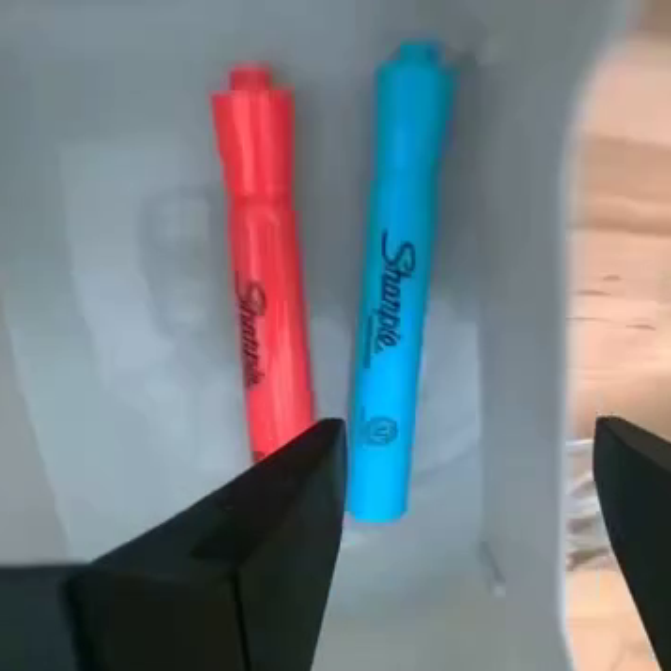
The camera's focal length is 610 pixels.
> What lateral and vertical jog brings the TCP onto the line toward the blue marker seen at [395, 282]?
2 cm to the left and 2 cm up.
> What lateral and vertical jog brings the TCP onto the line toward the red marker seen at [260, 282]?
5 cm to the left and 2 cm up.
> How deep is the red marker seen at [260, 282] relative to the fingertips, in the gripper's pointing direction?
4 cm.
